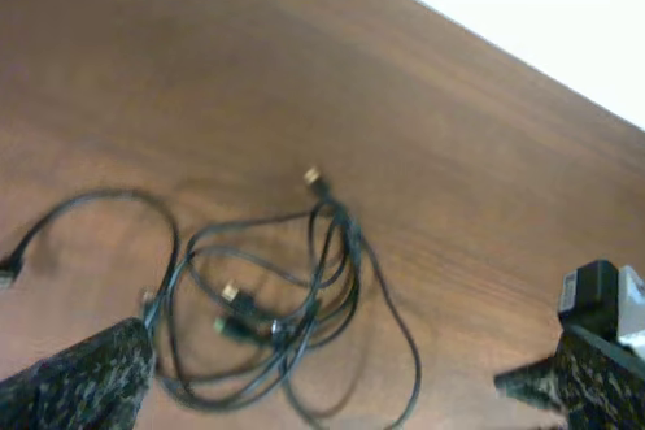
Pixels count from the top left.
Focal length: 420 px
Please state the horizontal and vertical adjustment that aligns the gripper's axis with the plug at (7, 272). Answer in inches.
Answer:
Shift 11.6 in to the left and 5.4 in down.
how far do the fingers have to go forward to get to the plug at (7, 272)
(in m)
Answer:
0.212 m ahead.
